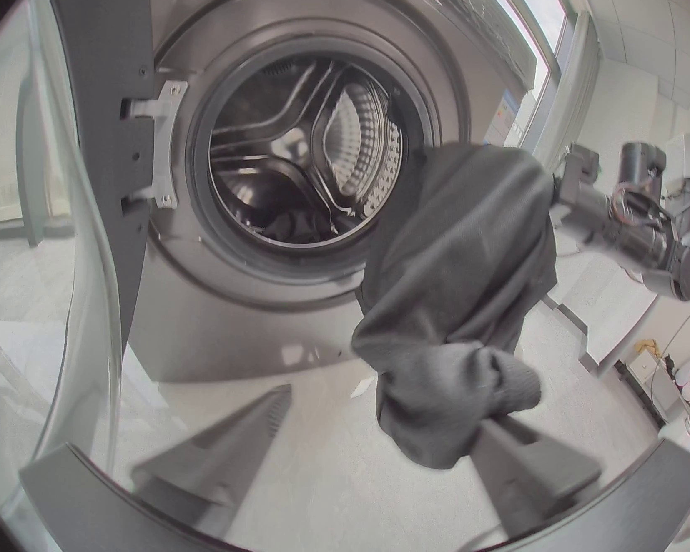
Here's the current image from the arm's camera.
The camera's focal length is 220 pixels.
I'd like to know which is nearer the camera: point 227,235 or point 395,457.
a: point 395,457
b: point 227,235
b
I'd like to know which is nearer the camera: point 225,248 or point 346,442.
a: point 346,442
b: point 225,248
b
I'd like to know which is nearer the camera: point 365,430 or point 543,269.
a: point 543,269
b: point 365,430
a
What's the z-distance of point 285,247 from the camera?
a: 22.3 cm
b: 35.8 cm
b
